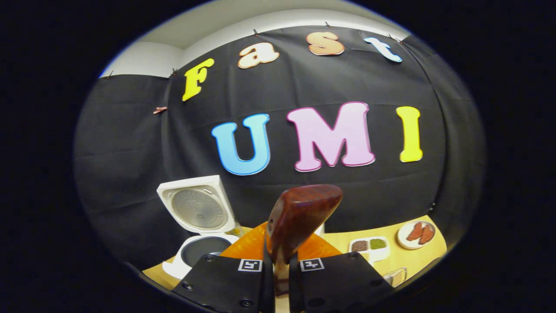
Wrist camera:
Work out how far point (388, 148) is from the camera's viewpoint. I need it in cm. Answer in a sentence.
Answer:
The depth is 47.6 centimetres.
If I'm looking through this camera, how far away is point (257, 178)? I need it in cm. Tell me briefly.
Answer:
Around 64.7 centimetres.
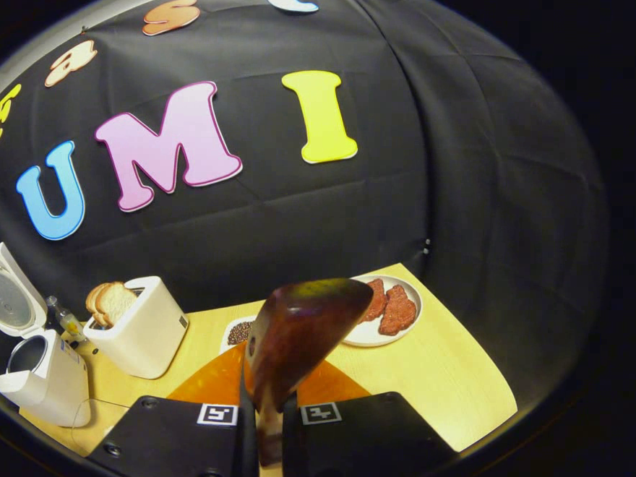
Work out how far point (363, 267) is from the camera's viewpoint. I need it in cm. Answer in a sentence.
Answer:
The depth is 73.2 centimetres.
If I'm looking through this camera, how far away is point (222, 121)? I need it in cm. Tell me briefly.
Answer:
Around 45.3 centimetres.
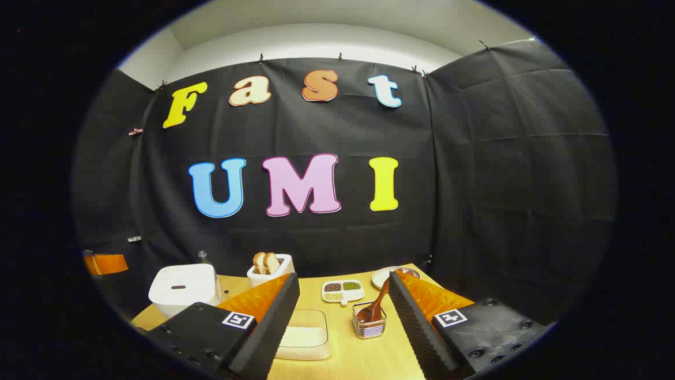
Work out how far point (478, 202) is from the camera's viewpoint. I need it in cm. Answer in a sentence.
Answer:
The depth is 74.9 centimetres.
If I'm looking through this camera, how far away is point (305, 224)? I need it in cm. Tell me briefly.
Answer:
Around 84.2 centimetres.
